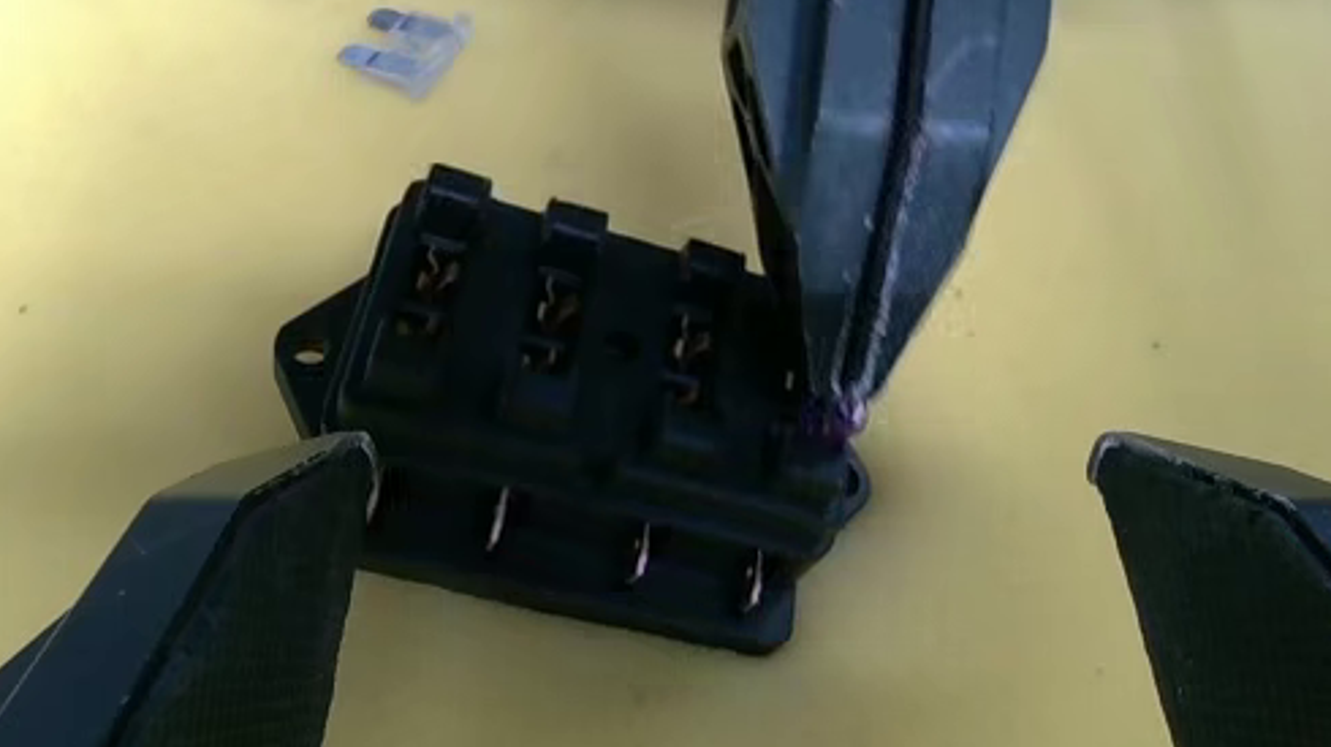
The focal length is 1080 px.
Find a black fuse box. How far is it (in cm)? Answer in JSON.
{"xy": [577, 395], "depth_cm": 12.1}
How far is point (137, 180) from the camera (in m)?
0.159
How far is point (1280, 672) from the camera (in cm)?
7.5
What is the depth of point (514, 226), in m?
0.129
